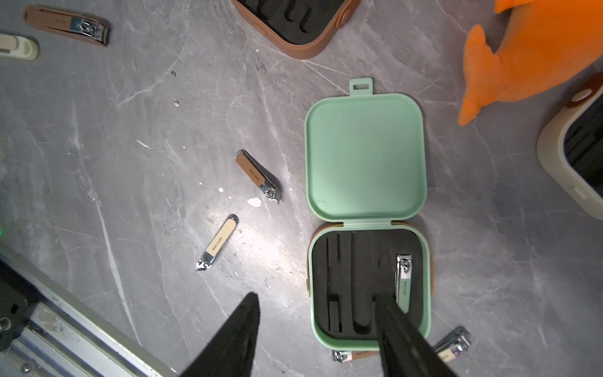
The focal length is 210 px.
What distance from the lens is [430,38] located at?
19.3 cm

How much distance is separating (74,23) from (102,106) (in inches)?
2.85

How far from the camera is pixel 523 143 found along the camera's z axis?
19.2 centimetres

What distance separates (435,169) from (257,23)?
0.20 meters

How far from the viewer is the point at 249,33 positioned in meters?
0.20

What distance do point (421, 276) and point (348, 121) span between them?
0.495ft

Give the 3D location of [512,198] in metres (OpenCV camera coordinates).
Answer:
(0.191, 0.011, 0.195)

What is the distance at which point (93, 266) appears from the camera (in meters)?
0.23

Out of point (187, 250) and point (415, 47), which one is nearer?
point (415, 47)

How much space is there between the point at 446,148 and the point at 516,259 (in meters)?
0.12

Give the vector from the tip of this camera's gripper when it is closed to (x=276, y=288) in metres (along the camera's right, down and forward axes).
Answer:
(-0.030, 0.047, 0.119)

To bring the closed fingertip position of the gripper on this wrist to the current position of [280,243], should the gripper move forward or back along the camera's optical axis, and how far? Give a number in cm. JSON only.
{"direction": "forward", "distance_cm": 11.7}

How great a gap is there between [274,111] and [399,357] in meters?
0.19

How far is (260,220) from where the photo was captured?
0.21 metres

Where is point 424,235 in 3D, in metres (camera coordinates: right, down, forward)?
(0.113, 0.044, 0.203)

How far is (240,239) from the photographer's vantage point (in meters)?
0.21

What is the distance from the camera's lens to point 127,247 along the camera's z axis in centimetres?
22.2

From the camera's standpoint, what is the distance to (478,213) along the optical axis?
198mm

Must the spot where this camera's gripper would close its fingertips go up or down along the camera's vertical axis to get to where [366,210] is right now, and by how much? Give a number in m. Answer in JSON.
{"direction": "up", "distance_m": 0.028}

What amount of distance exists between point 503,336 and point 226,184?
0.30 m

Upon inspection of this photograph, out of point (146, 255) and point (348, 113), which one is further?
point (146, 255)

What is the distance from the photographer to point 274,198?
20.2 centimetres

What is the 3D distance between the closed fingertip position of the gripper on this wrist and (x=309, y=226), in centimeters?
11.5

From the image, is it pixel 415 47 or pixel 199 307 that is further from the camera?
pixel 199 307

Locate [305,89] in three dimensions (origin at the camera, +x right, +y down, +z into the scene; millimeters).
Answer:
(0, -86, 203)
